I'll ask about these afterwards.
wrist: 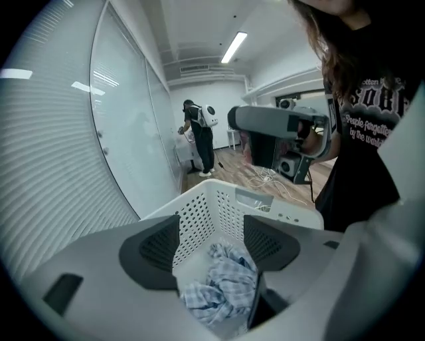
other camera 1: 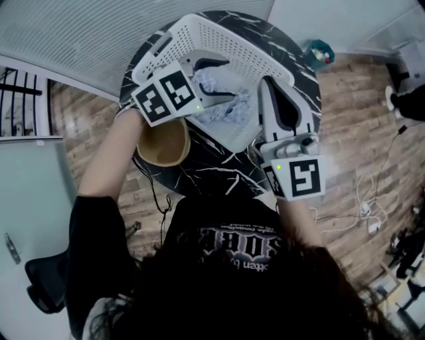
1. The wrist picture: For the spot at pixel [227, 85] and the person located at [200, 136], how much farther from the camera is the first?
1.3 m.
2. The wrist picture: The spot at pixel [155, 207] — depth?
0.8 m.
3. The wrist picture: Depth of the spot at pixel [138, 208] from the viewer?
0.6 m.
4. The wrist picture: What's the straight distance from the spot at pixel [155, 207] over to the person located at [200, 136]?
1.4 m.
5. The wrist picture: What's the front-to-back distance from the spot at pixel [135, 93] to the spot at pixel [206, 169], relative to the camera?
1.3 m.
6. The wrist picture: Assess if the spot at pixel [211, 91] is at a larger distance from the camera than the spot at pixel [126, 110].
Yes.
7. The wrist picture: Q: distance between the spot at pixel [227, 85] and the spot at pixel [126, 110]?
3.8 m.
